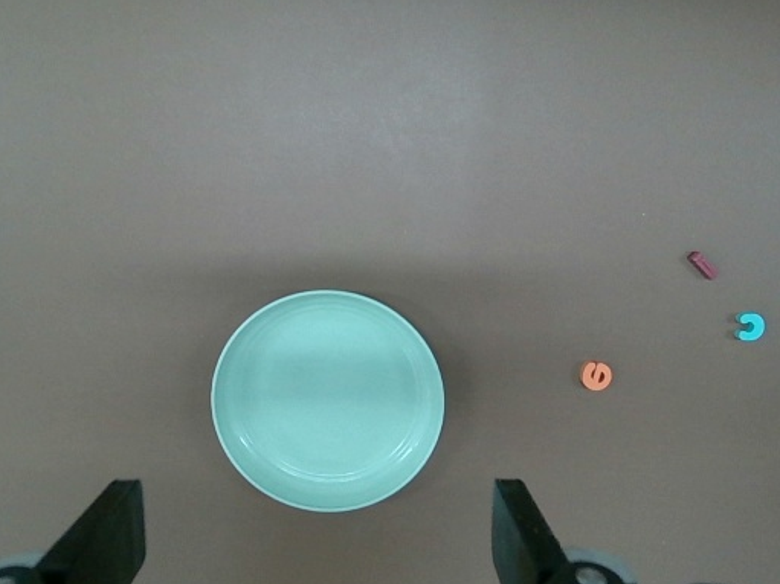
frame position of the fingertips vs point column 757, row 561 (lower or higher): Higher.
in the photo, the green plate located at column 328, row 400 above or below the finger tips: Above.
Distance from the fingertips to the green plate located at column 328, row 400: 361 millimeters.
